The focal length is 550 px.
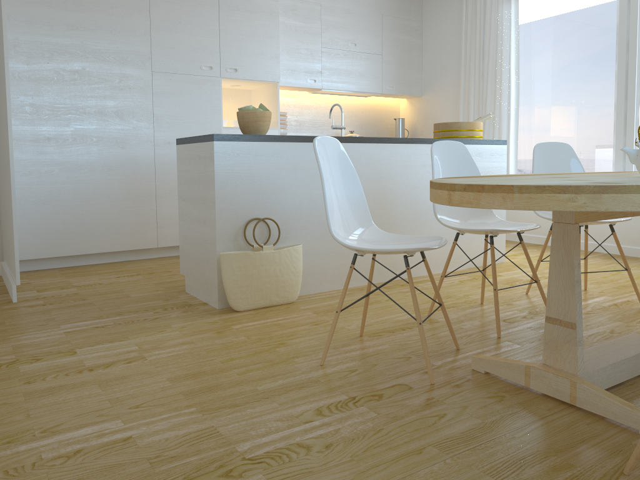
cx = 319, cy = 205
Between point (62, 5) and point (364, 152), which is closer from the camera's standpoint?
point (364, 152)

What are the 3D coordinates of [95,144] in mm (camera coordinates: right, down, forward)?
(-1752, -476, 4313)

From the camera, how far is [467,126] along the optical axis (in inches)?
164

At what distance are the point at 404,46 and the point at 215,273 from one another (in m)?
4.18

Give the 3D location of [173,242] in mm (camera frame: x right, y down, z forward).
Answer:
(-1246, 315, 4703)

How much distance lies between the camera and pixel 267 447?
1541mm

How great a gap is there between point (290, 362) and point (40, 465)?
3.17 feet

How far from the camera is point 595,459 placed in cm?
146

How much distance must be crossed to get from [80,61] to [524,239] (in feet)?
13.8

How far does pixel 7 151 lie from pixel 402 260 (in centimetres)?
253

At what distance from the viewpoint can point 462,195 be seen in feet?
5.09

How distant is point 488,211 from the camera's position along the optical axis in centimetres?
297

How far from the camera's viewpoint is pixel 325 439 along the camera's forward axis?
1579mm

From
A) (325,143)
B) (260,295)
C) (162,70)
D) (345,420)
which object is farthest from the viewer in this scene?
(162,70)

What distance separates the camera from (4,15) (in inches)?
122

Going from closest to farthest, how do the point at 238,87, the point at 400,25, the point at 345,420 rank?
1. the point at 345,420
2. the point at 238,87
3. the point at 400,25

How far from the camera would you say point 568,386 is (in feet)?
5.79

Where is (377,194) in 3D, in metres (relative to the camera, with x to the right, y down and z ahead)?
(0.37, -0.07, 3.58)

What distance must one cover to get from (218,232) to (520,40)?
12.8 feet

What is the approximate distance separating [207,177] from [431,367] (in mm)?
1645

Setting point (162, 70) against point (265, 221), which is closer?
point (265, 221)

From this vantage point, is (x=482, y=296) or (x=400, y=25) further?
(x=400, y=25)

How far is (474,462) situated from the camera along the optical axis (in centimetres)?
145
